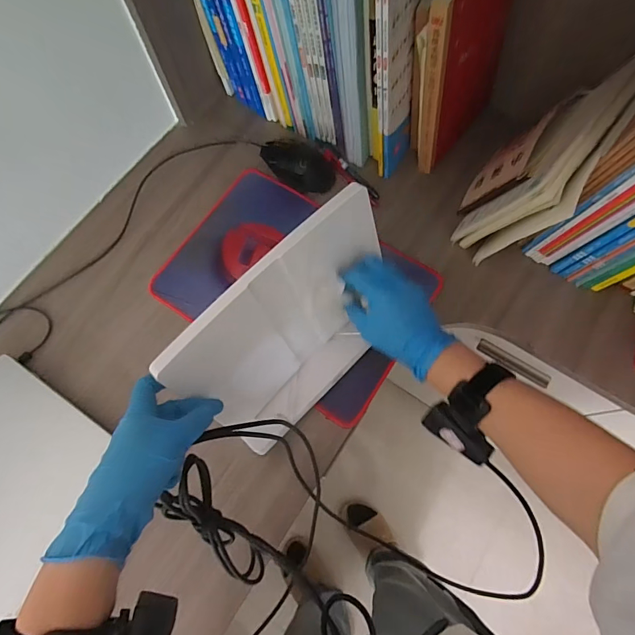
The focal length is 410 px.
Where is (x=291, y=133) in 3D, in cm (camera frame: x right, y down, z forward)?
(-4.1, -29.3, 66.0)

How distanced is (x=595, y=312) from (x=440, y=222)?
0.788 ft

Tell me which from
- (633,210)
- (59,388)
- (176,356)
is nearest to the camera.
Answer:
(176,356)

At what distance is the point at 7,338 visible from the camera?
56.3 centimetres

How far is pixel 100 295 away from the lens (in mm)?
577

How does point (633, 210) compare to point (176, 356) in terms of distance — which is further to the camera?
point (633, 210)

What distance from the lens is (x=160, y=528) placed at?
0.485m

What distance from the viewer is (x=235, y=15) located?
53.0 cm

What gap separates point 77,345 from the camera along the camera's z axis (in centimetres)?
55.5

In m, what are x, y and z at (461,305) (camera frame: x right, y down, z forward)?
(0.199, -0.017, 0.571)

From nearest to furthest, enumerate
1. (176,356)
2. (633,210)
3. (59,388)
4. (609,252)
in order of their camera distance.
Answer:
(176,356) < (633,210) < (609,252) < (59,388)

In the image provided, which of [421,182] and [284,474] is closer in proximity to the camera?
[284,474]

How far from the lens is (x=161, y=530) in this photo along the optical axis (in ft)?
1.590

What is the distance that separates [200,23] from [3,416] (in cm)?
59.4

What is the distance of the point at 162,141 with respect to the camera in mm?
669

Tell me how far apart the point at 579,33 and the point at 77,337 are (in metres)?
0.766

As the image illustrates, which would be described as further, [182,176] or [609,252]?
[182,176]

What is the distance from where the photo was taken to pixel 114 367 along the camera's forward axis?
544mm

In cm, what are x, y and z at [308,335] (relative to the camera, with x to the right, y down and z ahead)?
(-1.1, 2.2, 49.7)

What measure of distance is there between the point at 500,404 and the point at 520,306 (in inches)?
9.82

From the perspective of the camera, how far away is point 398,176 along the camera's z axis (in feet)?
2.082

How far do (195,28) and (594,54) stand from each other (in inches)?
21.27

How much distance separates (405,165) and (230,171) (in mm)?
272
